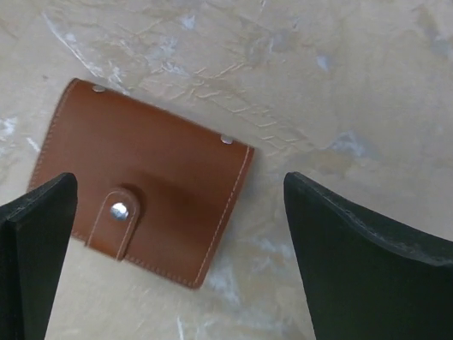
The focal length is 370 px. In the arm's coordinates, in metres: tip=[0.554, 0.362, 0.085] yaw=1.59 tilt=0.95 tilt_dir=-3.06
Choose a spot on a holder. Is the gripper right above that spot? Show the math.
Holder: pixel (144, 177)
Going straight down, the gripper lands at: (185, 175)
Gap right in the picture ≈ -0.021 m
Gap up in the picture ≈ -0.001 m
Picture right, in the arm's axes = (cos(yaw), sin(yaw)) = (cos(1.59), sin(1.59)) = (-0.019, 1.000)
Picture up, in the arm's axes = (-sin(yaw), cos(yaw)) = (-1.000, -0.019)
Move = gap right × picture right + gap up × picture up = -0.021 × (-0.019, 1.000) + (-0.001) × (-1.000, -0.019) = (0.001, -0.021) m
Goal = tip + move = (0.554, 0.362) + (0.001, -0.021) = (0.555, 0.341) m
Distance to move = √(0.001² + (-0.021)²) = 0.021 m
Lined up (within 0.02 m)? 0.021 ≥ 0.02, so no
